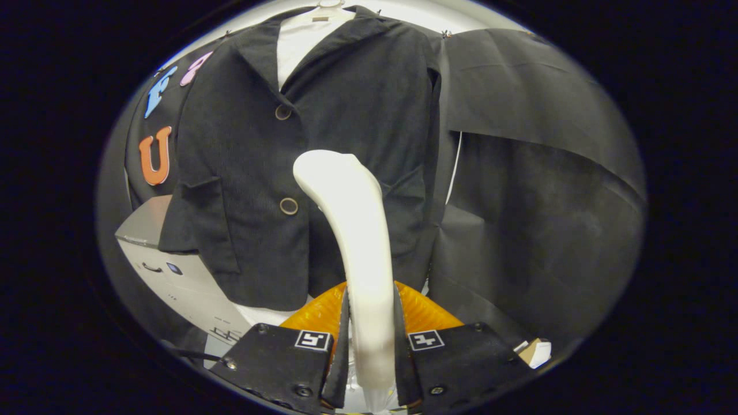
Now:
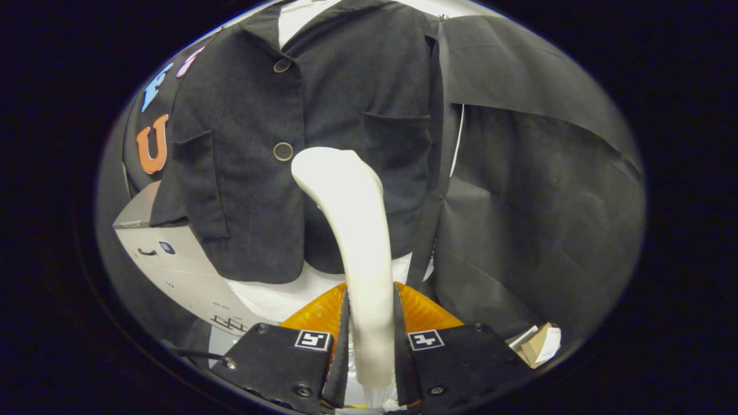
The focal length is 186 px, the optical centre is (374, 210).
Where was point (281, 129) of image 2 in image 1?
[286, 185]
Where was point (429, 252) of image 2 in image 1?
[424, 275]
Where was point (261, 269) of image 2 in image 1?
[269, 299]
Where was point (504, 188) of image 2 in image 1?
[498, 215]
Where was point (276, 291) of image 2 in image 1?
[281, 316]
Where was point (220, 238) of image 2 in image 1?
[231, 272]
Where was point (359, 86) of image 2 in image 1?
[358, 140]
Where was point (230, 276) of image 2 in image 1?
[238, 301]
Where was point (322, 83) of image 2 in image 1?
[322, 136]
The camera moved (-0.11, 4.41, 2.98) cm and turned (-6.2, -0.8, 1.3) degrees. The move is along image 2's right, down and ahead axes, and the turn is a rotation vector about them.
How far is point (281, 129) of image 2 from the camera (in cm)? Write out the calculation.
Match in image 1: (286, 185)
Lens distortion: too large to triangulate
Estimated depth ~ 15.7 cm
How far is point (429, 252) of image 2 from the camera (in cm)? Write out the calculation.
Match in image 1: (424, 275)
Lens distortion: too large to triangulate
Estimated depth ~ 99.6 cm
